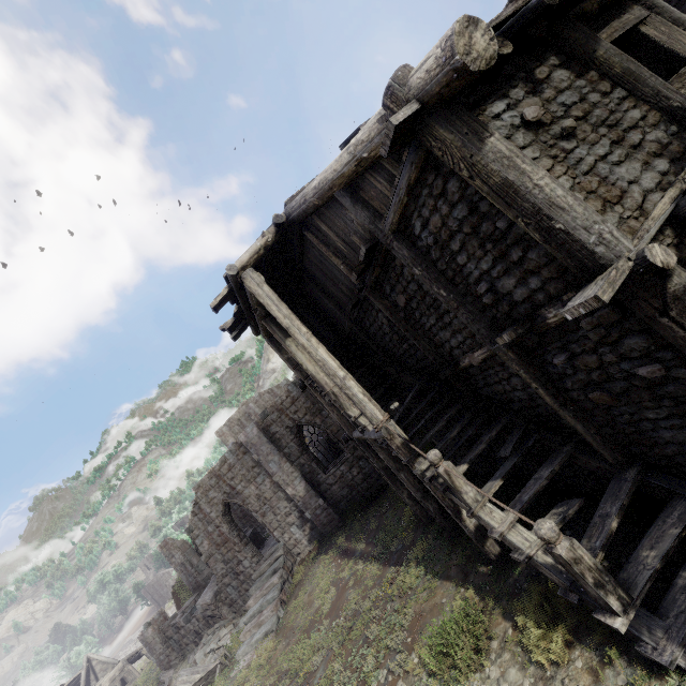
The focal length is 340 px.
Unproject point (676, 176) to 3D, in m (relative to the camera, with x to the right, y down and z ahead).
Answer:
(3.99, -1.99, 4.09)

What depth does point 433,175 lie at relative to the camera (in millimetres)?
4828

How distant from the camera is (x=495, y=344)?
593cm

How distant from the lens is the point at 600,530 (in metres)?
5.15

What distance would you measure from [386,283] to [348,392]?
8.83ft

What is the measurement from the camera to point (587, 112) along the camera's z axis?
4.42 meters

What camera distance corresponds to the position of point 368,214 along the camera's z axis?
21.4ft

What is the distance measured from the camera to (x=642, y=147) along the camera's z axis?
4246 mm

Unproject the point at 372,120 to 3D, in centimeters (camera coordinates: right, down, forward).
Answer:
(43, -323, 499)

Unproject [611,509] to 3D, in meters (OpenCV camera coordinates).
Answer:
(4.09, 2.54, 5.22)

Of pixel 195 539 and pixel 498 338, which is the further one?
pixel 195 539

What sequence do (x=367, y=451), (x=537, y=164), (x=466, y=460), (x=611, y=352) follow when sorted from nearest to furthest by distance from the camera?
(x=537, y=164) → (x=611, y=352) → (x=466, y=460) → (x=367, y=451)

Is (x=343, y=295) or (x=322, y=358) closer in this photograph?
(x=322, y=358)

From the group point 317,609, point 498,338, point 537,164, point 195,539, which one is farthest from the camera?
point 195,539

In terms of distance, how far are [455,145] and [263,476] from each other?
1964 cm

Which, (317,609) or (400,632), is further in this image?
(317,609)

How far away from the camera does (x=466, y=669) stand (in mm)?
5828

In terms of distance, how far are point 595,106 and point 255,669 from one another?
1972 centimetres

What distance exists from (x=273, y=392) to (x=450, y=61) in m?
39.7

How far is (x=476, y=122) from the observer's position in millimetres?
3951

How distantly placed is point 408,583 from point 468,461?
5126mm

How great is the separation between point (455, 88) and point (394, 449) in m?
6.67

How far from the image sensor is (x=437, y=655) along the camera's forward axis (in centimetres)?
684
